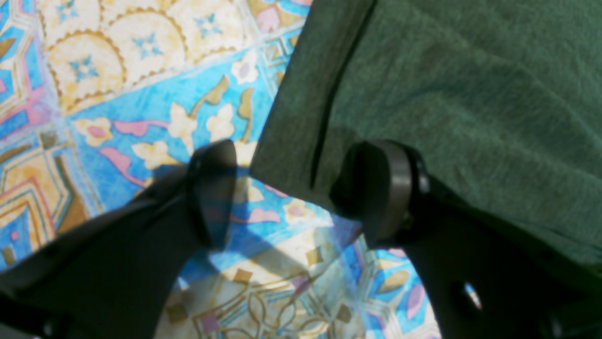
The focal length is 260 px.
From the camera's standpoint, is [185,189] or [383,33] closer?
[185,189]

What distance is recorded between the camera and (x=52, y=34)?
11.1 cm

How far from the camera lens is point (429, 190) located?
7.5 centimetres

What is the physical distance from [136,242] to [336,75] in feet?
0.307

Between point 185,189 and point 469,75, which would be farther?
point 469,75

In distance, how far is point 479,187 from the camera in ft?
0.400

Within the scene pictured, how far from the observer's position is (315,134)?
108mm

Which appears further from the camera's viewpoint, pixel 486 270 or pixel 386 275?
pixel 386 275

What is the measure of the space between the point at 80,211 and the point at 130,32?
0.275ft

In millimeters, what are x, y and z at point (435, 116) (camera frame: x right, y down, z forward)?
(60, -26, 118)

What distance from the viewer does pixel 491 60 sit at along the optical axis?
116mm

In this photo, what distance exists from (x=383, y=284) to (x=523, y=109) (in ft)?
0.357

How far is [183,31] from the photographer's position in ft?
0.384

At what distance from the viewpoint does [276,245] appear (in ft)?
0.400

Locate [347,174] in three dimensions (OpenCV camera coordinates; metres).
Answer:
(0.018, 0.001, 0.109)

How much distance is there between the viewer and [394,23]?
11.2 centimetres

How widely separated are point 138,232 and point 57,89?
0.098m

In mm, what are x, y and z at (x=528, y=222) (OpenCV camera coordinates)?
(111, 25, 126)

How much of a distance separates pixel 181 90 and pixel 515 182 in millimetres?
165

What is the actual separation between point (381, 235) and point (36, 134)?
0.152 metres

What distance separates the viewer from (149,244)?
2.70 inches
